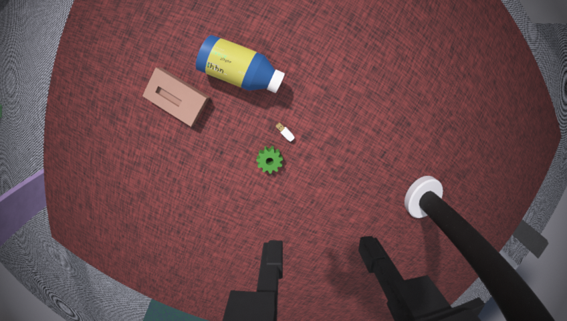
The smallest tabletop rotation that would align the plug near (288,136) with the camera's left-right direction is 47 degrees.
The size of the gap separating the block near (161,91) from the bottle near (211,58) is 0.029 m.
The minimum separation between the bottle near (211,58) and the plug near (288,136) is 0.048 m.
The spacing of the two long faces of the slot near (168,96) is 0.011 m.
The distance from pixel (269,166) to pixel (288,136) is 0.055 m.
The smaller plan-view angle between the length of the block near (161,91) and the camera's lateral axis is 34 degrees.
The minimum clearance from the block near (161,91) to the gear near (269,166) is 0.109 m.
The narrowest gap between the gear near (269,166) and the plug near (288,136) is 0.022 m.
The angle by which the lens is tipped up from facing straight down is 21 degrees.
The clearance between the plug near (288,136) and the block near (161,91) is 0.109 m.
